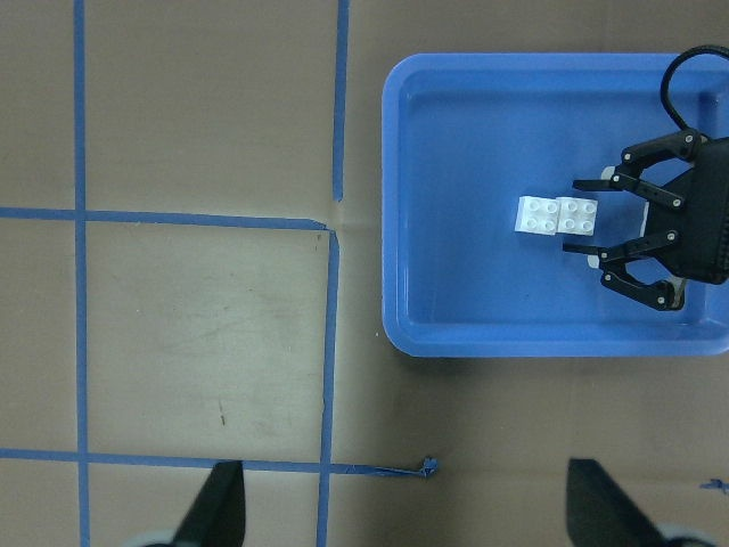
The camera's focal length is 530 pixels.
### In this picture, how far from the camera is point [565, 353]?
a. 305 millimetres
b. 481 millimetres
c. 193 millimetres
b

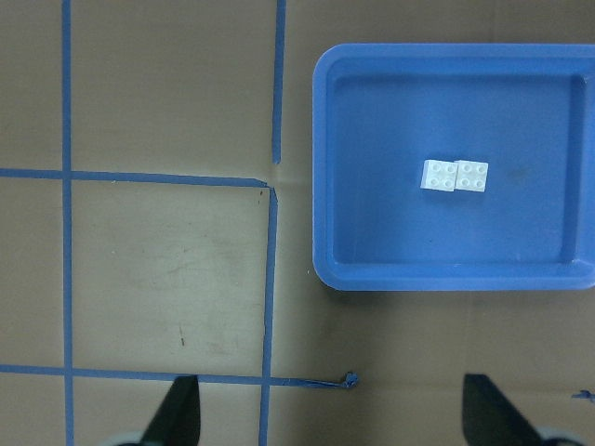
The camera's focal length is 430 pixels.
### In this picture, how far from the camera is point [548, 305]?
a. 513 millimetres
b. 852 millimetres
a

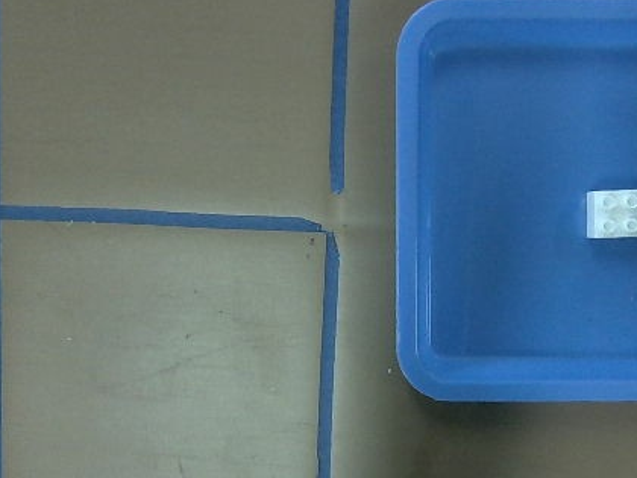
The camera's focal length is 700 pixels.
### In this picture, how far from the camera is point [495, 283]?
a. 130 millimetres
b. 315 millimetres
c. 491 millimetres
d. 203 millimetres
c

